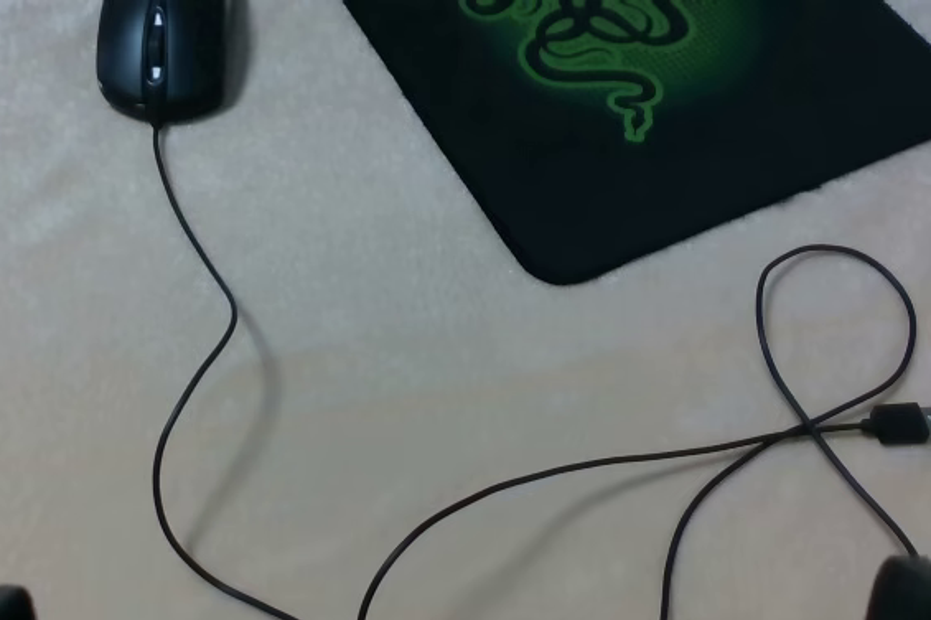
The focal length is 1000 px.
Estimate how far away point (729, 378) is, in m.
0.396
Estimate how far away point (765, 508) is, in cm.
36.7
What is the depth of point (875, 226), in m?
0.436
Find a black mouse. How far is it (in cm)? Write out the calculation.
Location: (160, 48)
Edge pixels: (98, 62), (224, 62)
Size in the image = 224 − 98 = 126 px
Physical size ≈ 5.7 cm
Depth = focal length × physical size ÷ size in the image = 1000 × 5.7 ÷ 126 = 45.2 cm
